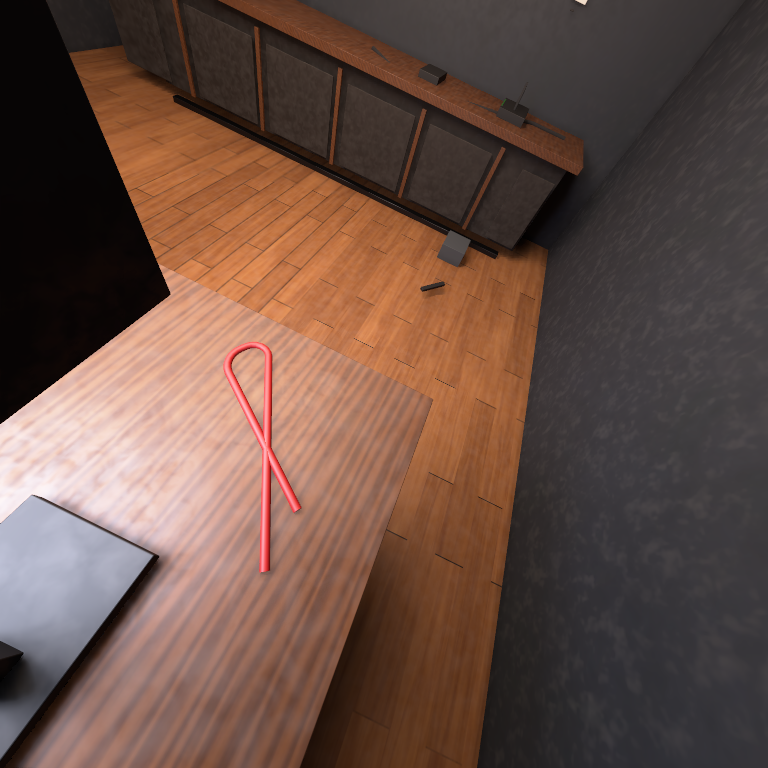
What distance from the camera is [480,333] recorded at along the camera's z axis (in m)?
2.075

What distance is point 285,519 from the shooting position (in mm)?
537

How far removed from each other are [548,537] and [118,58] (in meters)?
4.824

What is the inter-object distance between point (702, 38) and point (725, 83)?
0.679m

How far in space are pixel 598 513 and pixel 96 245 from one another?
4.320 feet

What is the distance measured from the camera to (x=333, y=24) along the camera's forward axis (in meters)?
2.198

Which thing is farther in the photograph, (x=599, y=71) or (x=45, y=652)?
(x=599, y=71)

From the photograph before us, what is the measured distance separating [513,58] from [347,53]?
1.123m

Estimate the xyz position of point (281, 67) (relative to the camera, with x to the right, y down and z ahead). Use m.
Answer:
(-0.717, -2.214, 2.175)

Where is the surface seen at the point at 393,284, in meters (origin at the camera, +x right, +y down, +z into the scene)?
(0.065, -0.676, 2.111)

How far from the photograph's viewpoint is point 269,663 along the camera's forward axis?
44.0 centimetres

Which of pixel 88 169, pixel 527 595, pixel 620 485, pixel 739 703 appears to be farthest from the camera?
pixel 527 595

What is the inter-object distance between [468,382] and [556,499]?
0.780m

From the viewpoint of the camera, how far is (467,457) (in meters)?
1.571

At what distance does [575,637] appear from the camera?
89.1cm

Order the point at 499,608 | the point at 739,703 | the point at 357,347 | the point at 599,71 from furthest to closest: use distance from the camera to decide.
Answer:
the point at 599,71 → the point at 357,347 → the point at 499,608 → the point at 739,703

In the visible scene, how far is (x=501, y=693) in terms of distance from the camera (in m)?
1.045

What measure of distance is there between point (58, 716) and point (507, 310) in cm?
248.7

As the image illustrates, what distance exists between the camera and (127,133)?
223.4 cm

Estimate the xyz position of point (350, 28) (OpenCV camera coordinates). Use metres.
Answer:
(-0.243, -2.579, 2.255)

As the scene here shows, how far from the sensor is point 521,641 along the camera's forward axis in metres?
1.068

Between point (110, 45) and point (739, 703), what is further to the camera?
point (110, 45)

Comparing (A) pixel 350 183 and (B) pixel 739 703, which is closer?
(B) pixel 739 703
